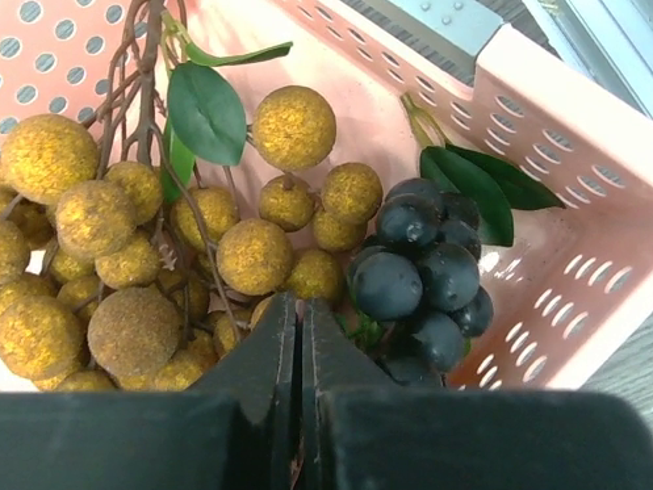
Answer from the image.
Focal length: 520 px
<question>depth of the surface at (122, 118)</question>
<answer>approximately 196mm</answer>
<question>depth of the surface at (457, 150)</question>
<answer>approximately 189mm</answer>
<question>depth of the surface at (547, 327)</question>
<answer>approximately 147mm</answer>
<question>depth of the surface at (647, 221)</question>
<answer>approximately 123mm</answer>
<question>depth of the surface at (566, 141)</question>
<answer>approximately 125mm</answer>
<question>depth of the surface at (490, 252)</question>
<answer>approximately 199mm</answer>
